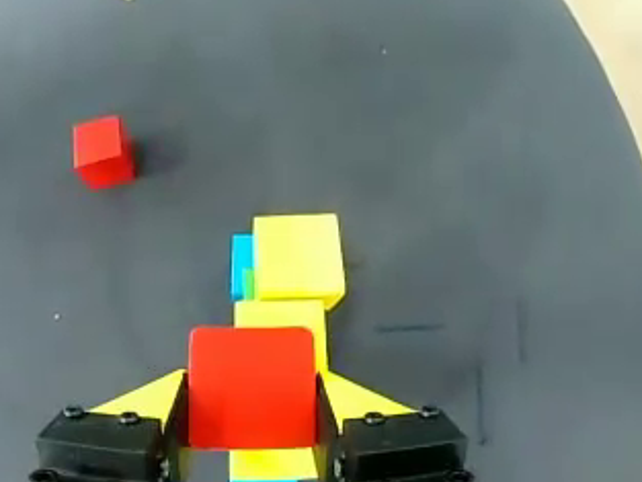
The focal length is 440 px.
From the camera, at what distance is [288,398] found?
0.341 feet

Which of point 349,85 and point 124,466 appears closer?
point 124,466

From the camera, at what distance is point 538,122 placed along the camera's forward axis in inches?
11.95

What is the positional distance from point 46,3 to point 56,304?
0.956 ft

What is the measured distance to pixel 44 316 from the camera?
208 mm

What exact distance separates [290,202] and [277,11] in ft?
0.570

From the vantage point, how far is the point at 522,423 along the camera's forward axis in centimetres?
22.0

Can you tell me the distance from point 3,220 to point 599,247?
1.343 feet

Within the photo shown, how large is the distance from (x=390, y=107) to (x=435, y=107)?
35mm

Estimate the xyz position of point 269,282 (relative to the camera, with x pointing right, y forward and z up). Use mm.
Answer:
(-17, 143, -14)

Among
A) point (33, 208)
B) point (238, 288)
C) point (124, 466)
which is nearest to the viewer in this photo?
point (124, 466)

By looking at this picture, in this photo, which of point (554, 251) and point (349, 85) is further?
point (349, 85)

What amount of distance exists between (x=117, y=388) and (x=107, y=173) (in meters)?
0.124

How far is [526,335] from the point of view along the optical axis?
240 mm

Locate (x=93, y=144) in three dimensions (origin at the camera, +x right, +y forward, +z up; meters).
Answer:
(-0.129, 0.220, 0.055)

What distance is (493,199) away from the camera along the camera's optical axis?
0.271m

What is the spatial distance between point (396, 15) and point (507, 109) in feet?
0.398

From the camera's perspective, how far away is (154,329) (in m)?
0.216

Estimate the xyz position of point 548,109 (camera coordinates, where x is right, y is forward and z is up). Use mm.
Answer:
(190, 310, 104)

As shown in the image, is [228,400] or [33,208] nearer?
[228,400]

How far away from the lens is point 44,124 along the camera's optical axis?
25.2cm

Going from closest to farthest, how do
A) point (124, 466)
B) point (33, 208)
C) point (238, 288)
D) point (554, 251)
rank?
point (124, 466)
point (238, 288)
point (33, 208)
point (554, 251)

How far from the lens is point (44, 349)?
201 millimetres
